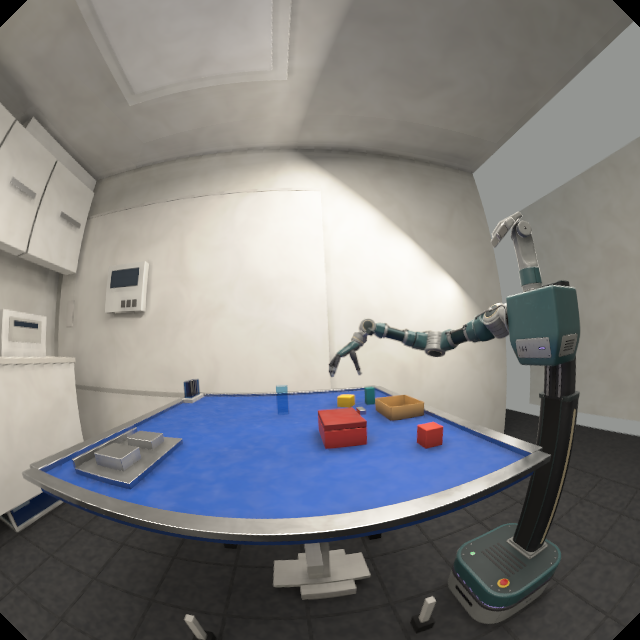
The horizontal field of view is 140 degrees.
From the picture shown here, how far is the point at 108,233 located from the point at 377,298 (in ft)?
8.24

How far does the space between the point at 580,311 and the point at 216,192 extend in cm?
429.7

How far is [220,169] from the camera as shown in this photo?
6.537 ft

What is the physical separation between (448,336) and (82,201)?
10.256 ft

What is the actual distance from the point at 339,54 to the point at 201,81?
93.9 centimetres

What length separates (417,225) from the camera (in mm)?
2141

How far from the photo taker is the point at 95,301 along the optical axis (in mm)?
1705

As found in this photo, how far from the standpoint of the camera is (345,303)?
198.8cm

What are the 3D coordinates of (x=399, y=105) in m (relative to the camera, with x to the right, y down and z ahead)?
(0.635, -1.713, 1.525)

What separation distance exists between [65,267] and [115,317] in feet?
2.43

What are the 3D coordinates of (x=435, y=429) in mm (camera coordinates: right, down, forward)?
(276, 262, 546)

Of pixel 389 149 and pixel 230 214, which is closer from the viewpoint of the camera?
pixel 230 214

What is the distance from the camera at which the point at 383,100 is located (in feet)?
4.88

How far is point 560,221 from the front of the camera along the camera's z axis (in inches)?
89.60

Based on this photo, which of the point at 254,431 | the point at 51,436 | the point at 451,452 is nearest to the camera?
the point at 451,452

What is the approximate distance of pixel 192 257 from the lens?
1850 mm

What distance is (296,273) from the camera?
1.93 metres

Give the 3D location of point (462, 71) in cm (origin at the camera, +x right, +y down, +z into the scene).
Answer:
(101.9, -177.8, 105.3)

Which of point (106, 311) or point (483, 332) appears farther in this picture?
point (106, 311)

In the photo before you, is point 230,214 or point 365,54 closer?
point 365,54

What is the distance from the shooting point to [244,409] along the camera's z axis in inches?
41.49

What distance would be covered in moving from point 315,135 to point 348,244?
1.07 metres

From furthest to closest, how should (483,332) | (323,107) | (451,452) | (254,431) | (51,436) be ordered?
(323,107)
(51,436)
(483,332)
(254,431)
(451,452)
